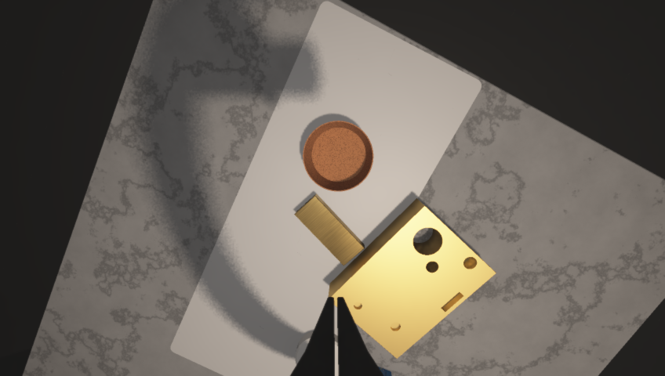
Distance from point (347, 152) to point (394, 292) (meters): 0.227
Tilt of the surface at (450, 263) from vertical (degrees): 90
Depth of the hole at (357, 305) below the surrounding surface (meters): 0.006
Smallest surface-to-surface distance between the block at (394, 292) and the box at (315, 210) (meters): 0.007
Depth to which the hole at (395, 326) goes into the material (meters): 0.006
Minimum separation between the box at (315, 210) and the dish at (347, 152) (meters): 0.024
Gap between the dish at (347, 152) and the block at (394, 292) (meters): 0.087
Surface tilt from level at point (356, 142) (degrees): 1
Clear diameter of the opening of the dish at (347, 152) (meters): 0.099
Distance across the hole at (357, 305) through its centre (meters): 0.013
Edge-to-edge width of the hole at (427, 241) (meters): 0.043
